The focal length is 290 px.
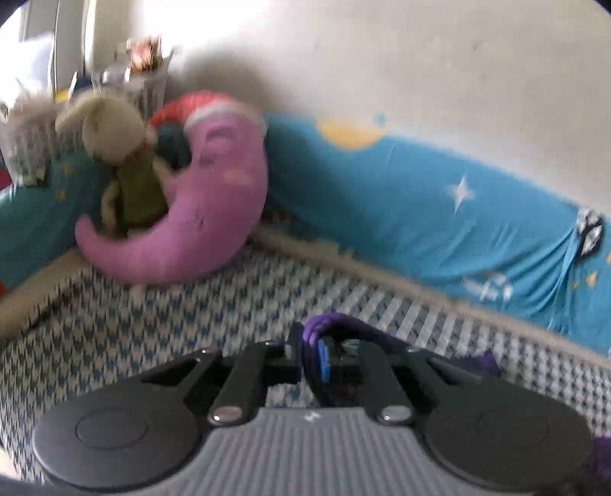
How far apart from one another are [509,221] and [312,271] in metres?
0.272

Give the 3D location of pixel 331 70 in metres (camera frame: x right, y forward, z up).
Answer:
(0.035, 0.403, 0.323)

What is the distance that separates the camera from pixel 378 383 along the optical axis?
7.3 cm

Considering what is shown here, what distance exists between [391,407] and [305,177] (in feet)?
1.292

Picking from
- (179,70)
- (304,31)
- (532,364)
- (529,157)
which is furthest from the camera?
(179,70)

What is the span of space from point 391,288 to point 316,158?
21.4cm

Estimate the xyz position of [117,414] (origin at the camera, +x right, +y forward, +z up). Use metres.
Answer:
(-0.047, 0.051, -0.037)

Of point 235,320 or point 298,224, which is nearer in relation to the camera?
point 235,320

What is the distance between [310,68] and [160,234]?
370 millimetres

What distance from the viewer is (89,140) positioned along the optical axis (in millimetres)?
291

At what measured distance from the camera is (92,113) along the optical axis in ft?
0.888

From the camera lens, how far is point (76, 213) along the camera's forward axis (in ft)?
1.099

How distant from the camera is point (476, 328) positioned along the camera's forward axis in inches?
12.29

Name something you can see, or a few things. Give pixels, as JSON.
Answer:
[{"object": "white wire basket", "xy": [149, 88]}]

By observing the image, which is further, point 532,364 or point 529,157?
point 529,157

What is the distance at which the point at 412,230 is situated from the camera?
0.364m

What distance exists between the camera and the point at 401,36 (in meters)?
0.314

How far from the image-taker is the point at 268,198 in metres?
0.461
